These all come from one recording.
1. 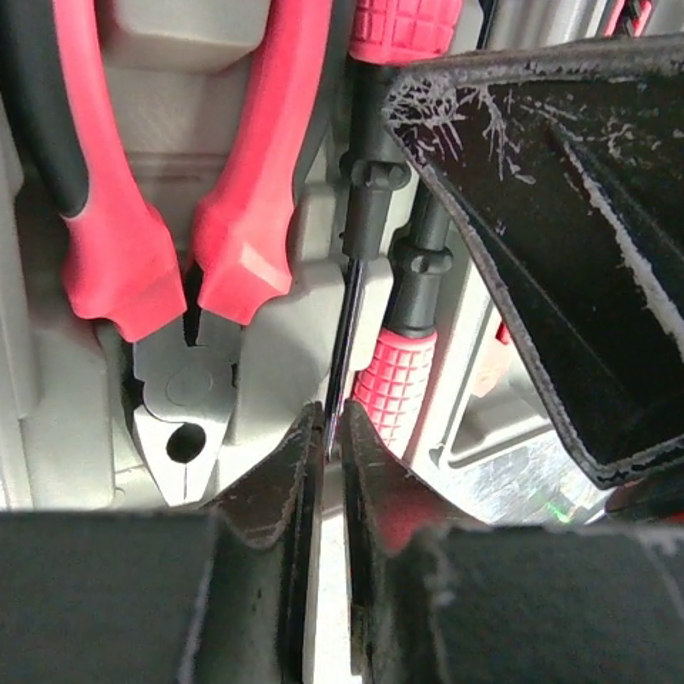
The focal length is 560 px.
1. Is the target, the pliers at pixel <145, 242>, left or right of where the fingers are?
Left.
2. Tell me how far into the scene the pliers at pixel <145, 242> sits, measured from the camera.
0.096 metres.
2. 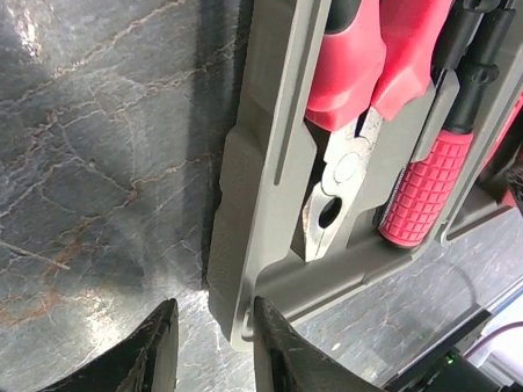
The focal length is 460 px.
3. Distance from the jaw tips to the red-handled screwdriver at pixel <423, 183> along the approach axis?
0.054 metres.
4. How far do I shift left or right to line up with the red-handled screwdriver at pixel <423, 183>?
Right by 0.083 metres.
